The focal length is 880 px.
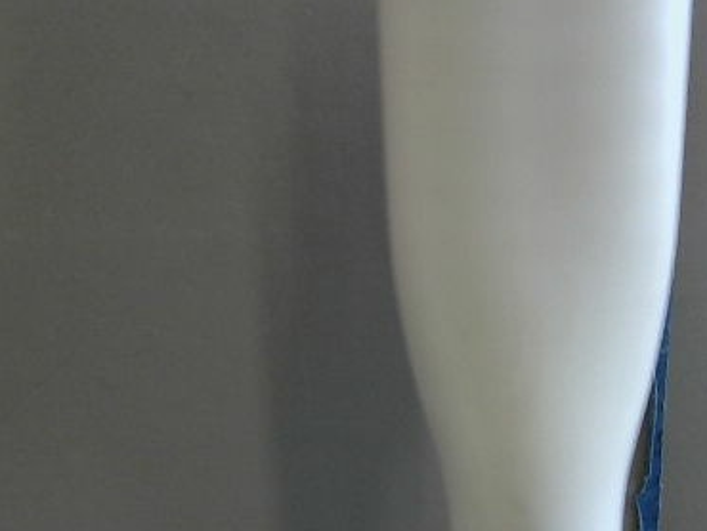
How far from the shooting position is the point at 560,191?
0.140 metres

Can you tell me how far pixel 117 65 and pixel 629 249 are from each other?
212mm

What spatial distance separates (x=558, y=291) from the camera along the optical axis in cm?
14.0

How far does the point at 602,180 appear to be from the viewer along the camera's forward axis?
0.141 meters

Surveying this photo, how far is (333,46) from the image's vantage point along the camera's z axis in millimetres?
297

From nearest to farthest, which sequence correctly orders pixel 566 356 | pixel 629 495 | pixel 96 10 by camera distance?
pixel 566 356 < pixel 96 10 < pixel 629 495

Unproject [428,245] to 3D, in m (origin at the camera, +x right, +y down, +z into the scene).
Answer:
(0.013, -0.003, 0.146)

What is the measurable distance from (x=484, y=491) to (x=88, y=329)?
20.7 cm

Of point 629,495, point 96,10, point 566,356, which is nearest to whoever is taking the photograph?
point 566,356

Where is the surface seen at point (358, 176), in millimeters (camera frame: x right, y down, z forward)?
(2, -31, 305)

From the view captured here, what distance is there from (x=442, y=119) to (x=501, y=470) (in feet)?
0.193

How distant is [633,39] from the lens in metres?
0.143

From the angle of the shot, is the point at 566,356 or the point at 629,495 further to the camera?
the point at 629,495

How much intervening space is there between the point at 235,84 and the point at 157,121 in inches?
1.15

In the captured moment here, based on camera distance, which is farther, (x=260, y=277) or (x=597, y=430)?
(x=260, y=277)

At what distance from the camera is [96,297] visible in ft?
1.044

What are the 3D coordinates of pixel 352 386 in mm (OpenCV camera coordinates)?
(0, 43, 319)

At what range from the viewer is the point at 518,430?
14.4 cm

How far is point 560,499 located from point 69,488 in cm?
23.5

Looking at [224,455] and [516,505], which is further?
[224,455]

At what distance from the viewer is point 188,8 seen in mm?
297

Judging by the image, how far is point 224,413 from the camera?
1.062 ft

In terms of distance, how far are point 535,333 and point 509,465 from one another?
0.074ft
